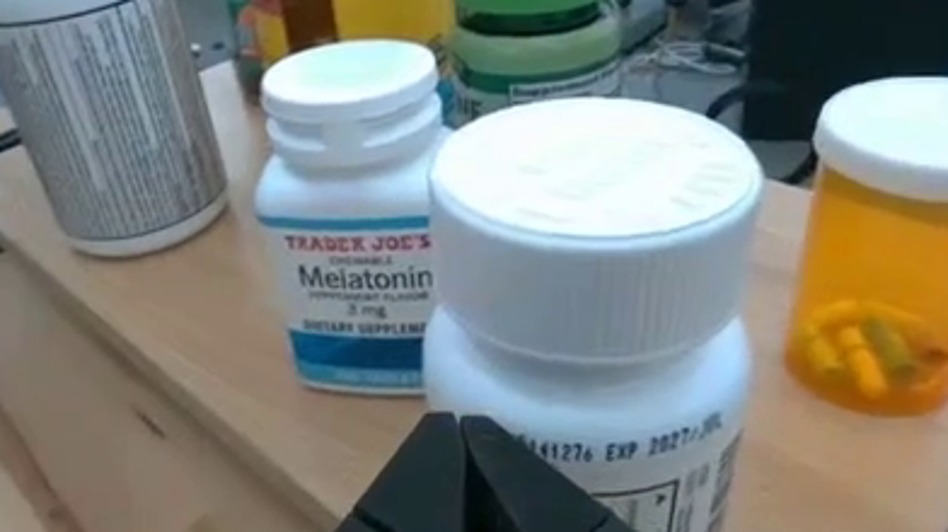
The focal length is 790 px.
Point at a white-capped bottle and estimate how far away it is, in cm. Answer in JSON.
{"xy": [598, 192], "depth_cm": 10.2}
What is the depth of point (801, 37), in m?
1.837
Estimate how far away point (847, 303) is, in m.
0.177
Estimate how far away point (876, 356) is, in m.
0.180
